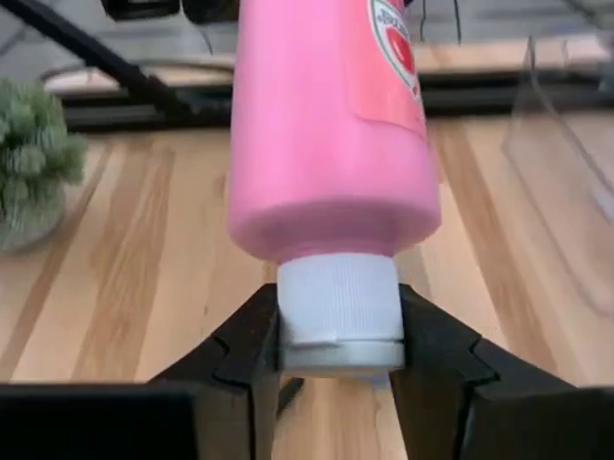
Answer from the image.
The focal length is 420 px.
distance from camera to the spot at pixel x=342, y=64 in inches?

3.8 inches or so.

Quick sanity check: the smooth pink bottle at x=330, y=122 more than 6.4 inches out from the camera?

Nope

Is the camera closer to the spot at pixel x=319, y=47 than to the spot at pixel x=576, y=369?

Yep

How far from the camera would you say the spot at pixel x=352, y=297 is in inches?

Its depth is about 3.4 inches.

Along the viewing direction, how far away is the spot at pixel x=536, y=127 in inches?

Around 17.8 inches.

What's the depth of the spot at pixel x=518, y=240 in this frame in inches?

Close to 13.9 inches.

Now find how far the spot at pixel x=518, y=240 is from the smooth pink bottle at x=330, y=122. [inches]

approx 12.4 inches

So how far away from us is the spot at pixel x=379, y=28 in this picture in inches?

4.1 inches, roughly.

